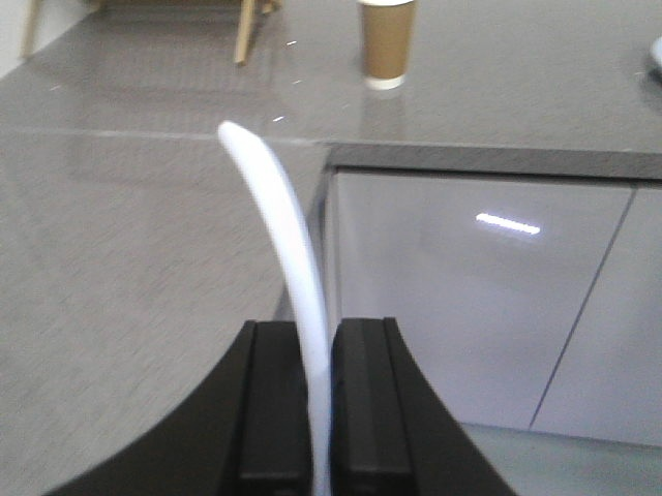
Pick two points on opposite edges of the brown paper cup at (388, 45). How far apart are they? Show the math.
Actual span: about 7.4 cm
Edges: (362, 45), (410, 45)
Apparent span = 410 - 362 = 48 px
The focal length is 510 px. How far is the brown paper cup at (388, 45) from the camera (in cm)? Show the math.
Distance from the camera = focal length * actual span / apparent span = 510 * 7.4 / 48 = 78.6 cm
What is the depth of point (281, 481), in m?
0.074
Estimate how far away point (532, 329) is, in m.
0.926
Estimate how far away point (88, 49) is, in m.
1.004
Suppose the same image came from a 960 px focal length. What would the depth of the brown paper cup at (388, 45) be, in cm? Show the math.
Distance from the camera = focal length * actual span / apparent span = 960 * 7.4 / 48 = 148.0 cm
